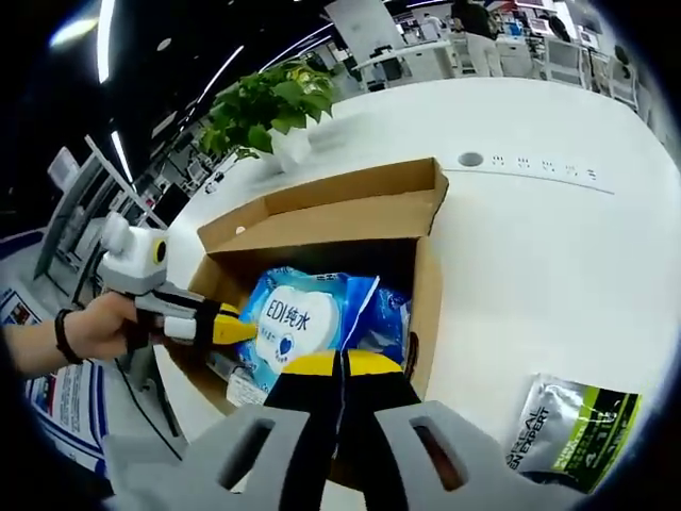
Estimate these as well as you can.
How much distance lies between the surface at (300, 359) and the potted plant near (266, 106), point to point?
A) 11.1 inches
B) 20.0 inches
B
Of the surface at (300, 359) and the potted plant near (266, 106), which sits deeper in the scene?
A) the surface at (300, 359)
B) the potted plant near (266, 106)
B
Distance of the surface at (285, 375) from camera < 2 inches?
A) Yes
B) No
B
